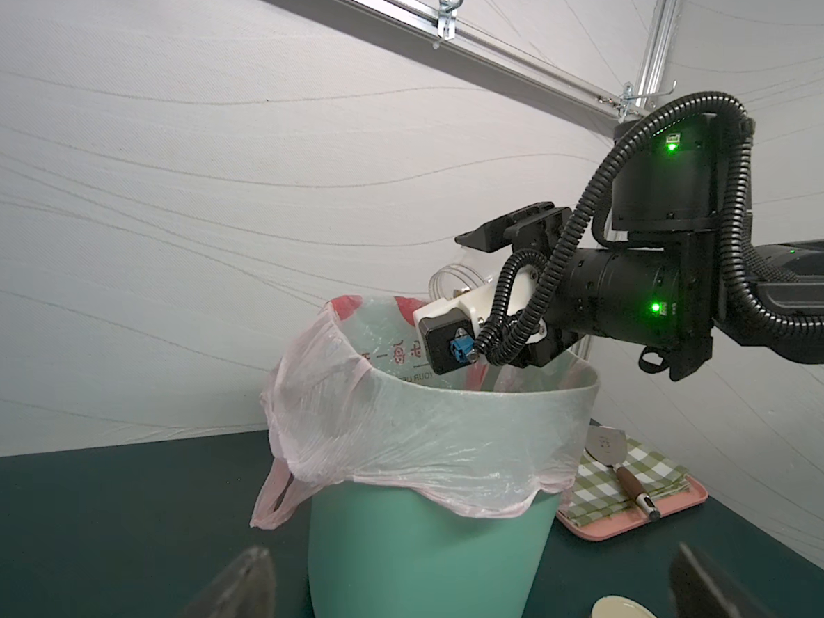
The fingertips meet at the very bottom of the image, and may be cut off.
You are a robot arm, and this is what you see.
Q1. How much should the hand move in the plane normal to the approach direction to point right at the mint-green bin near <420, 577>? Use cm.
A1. Left: 3.6 cm; down: 21.8 cm

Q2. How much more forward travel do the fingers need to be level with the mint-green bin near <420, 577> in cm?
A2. 15.5 cm

